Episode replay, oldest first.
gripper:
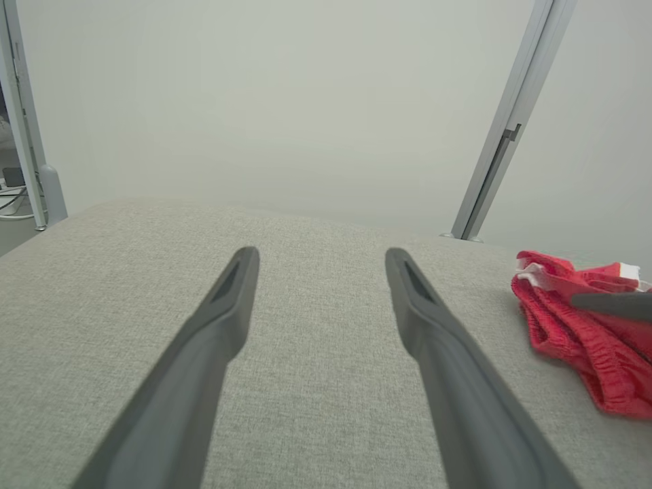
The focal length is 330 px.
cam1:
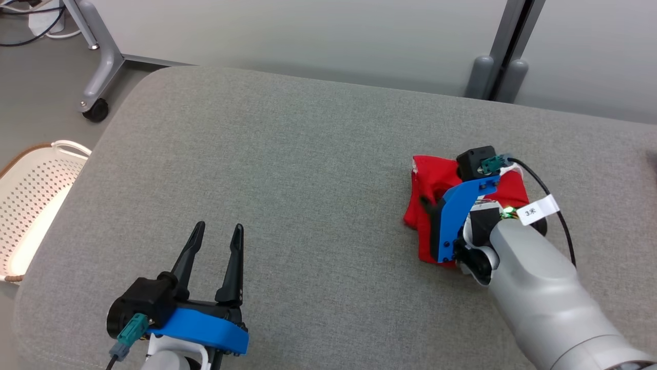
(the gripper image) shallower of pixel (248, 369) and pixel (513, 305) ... Pixel (248, 369)
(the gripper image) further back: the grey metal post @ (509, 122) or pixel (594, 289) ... The grey metal post @ (509, 122)
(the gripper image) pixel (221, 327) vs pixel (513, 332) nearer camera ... Pixel (221, 327)
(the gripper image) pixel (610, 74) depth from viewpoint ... 58.8 cm
